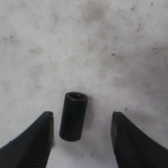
Q: How far into the scene is the black sleeve at (x=73, y=117), counting from the camera?
A: 13.0 cm
Q: Between the black sleeve at (x=73, y=117) and the point at (x=145, y=45), what's the distance?
A: 7.5 cm
Q: please estimate depth for the point at (x=102, y=153)
A: 14.9 cm
Q: Estimate how far the point at (x=85, y=39) lies from the point at (x=81, y=108) in the physical scene.
A: 5.2 cm
